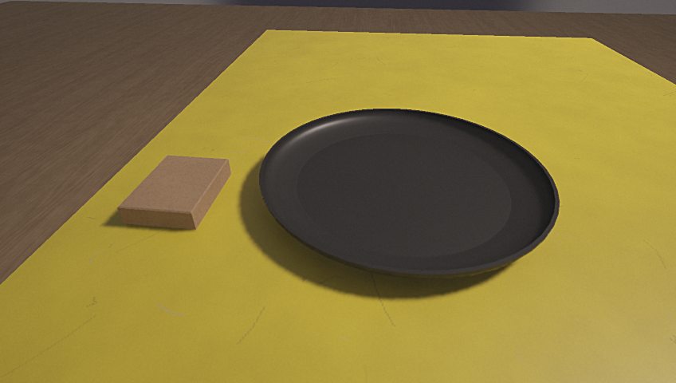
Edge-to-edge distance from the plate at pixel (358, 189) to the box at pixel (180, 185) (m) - 0.027m
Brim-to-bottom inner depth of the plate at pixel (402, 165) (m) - 0.013m
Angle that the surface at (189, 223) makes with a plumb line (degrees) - 0°
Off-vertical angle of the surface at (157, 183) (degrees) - 90°
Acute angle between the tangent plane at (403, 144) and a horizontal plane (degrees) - 0°
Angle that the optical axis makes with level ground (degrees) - 36°
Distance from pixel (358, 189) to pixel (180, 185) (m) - 0.118m
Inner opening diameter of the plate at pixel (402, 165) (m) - 0.193m
